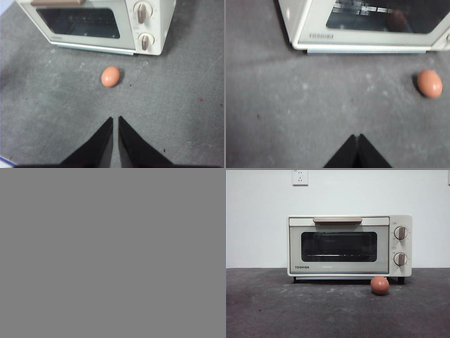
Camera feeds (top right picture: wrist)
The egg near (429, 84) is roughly 2 inches across.
